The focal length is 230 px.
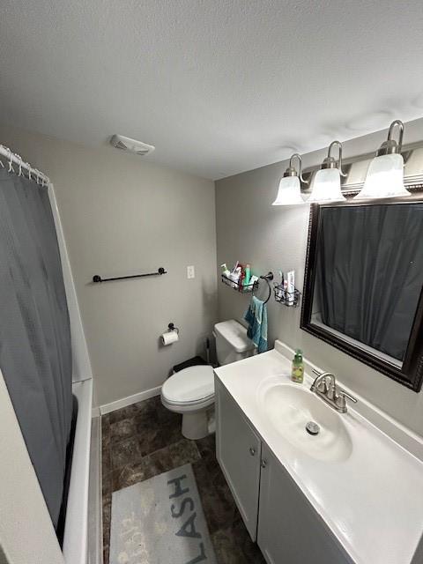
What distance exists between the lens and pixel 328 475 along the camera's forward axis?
0.81 meters

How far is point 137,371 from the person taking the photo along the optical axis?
2.08m

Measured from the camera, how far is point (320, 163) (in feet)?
3.53

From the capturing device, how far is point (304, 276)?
4.07 feet

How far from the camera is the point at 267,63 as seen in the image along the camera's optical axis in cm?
62

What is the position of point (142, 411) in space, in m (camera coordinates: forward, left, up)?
(2.07, 0.63, -1.17)

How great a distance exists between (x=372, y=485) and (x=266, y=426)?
0.38m

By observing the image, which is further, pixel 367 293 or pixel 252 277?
pixel 252 277

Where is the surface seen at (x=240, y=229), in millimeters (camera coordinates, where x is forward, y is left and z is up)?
(1730, -218, 398)

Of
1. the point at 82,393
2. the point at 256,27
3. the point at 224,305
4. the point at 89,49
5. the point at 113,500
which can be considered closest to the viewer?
the point at 256,27

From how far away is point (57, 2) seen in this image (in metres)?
0.54

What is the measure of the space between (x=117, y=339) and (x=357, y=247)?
1.81m

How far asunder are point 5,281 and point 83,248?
1006 millimetres

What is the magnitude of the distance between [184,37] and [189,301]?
1.76m

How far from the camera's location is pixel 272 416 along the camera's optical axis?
1109 millimetres

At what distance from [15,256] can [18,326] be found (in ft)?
0.83

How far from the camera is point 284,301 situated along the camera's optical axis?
1323 millimetres

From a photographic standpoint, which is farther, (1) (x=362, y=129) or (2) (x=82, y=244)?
(2) (x=82, y=244)

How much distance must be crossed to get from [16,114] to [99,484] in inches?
86.0

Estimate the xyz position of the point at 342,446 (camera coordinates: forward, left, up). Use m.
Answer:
(0.97, -0.56, -0.70)

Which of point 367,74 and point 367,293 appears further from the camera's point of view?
point 367,293

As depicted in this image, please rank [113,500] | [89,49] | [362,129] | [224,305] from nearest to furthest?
[89,49]
[362,129]
[113,500]
[224,305]

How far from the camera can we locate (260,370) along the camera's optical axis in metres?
1.34
